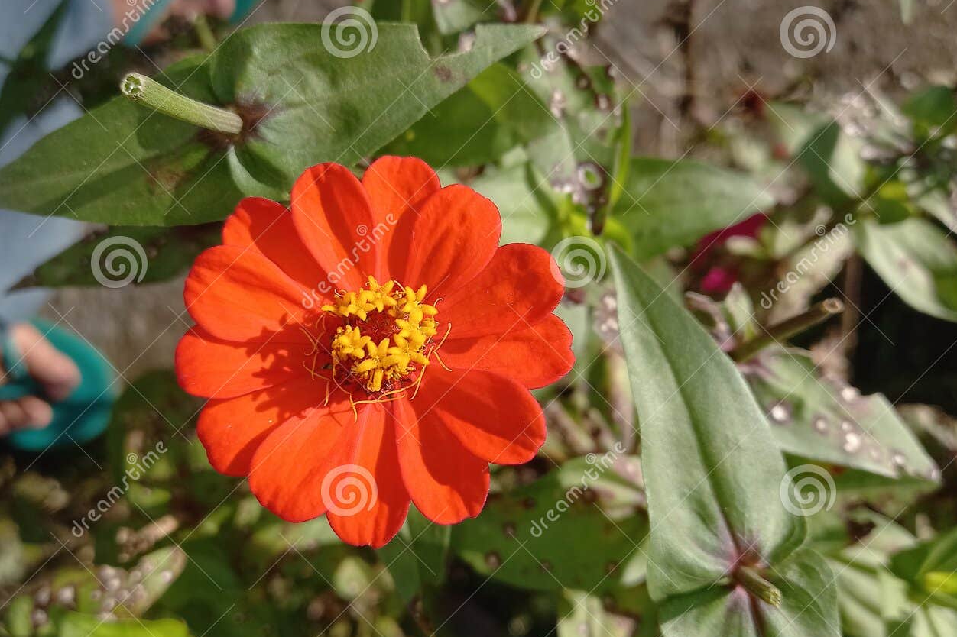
3D dist the orange zinnia flower at 370,347 to the orange petal at 368,483:
2 centimetres
width across the orange zinnia flower at 370,347:
6 centimetres
the orange petal at 368,483 major axis length:
2 centimetres
